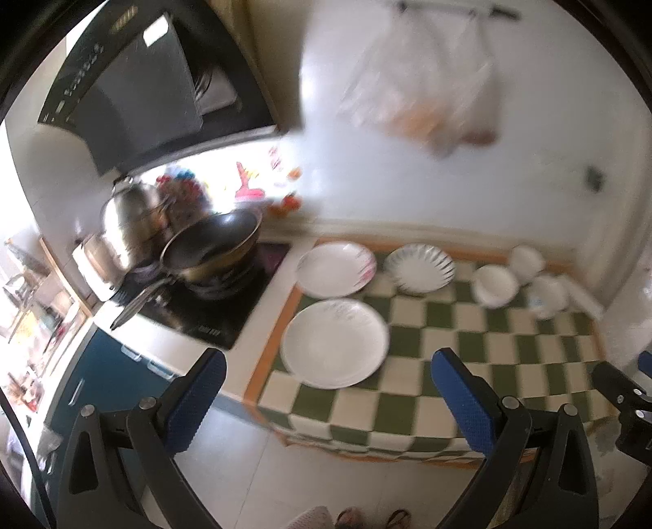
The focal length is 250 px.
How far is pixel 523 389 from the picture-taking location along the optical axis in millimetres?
360

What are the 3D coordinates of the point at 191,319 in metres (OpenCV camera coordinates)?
(-0.370, 0.120, 0.599)

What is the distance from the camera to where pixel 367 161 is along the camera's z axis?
617 mm

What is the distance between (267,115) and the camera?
488 mm

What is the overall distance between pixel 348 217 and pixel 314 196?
126 mm

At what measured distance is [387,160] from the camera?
0.600m

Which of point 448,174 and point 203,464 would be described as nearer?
point 448,174

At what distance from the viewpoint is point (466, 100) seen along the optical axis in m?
0.347

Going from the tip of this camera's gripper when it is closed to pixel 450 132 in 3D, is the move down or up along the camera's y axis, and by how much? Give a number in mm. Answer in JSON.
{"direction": "up", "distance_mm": 337}

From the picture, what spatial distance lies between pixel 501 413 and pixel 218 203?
3.180 feet

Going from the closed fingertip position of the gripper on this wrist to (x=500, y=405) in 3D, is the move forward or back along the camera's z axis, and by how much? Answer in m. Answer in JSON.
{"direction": "back", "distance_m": 0.067}

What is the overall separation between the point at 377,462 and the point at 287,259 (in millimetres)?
966

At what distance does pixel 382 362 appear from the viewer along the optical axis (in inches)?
18.56

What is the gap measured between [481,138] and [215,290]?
2.503 ft

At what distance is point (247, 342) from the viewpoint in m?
0.540

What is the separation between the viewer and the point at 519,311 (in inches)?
19.70

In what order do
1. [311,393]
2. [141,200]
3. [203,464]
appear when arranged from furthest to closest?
[203,464], [141,200], [311,393]

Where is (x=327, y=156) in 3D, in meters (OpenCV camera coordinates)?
(-0.002, -0.328, 0.634)

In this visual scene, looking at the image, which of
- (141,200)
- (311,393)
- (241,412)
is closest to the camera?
(311,393)

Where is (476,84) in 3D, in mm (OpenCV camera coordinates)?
(292, -376, 316)

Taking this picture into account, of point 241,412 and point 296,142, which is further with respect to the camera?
point 296,142

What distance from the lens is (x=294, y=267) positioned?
0.712 meters

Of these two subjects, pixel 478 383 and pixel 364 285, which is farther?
pixel 364 285

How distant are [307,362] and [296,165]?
1.758ft

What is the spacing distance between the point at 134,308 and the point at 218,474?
102.1cm

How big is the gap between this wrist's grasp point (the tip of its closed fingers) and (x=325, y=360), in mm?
386

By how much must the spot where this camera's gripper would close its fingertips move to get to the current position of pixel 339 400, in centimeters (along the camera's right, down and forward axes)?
(2.1, 19.8, 29.3)
